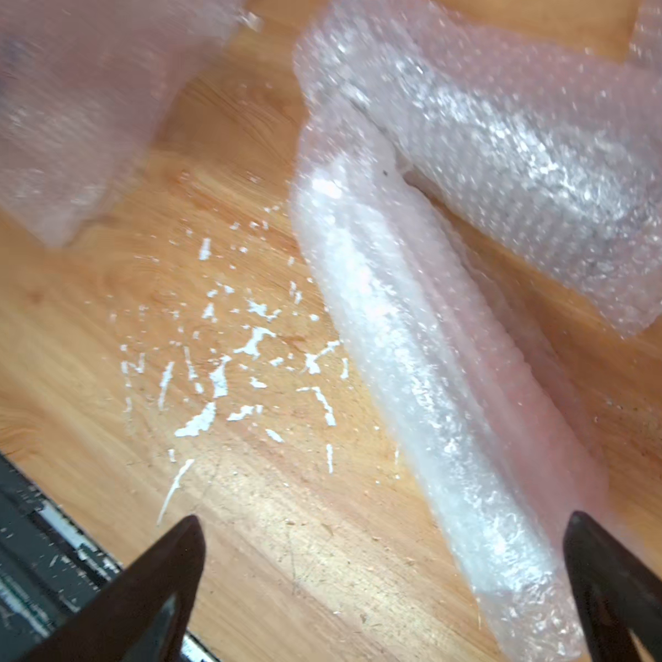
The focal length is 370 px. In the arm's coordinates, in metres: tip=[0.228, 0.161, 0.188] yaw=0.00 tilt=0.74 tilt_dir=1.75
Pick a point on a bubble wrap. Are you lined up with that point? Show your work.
Bubble wrap: at (615, 169)
Spot straight below the gripper: (421, 480)
Offset right in the image ≈ 0.101 m
Offset up in the image ≈ 0.140 m
Image right, in the arm's axes = (cos(yaw), sin(yaw)) = (cos(0.00), sin(0.00)) = (1.000, 0.000)
Image up, in the arm's axes = (-sin(yaw), cos(yaw)) = (0.000, 1.000)
Move = offset right * image right + offset up * image up = 0.101 * (1.000, 0.000) + 0.140 * (0.000, 1.000) = (0.101, 0.140) m
Target = tip + move = (0.228, 0.161) + (0.101, 0.140) = (0.329, 0.301) m
Distance to move = sqrt(0.101^2 + 0.140^2) = 0.173 m
Lined up (within 0.02 m)? 0.173 >= 0.02, so no
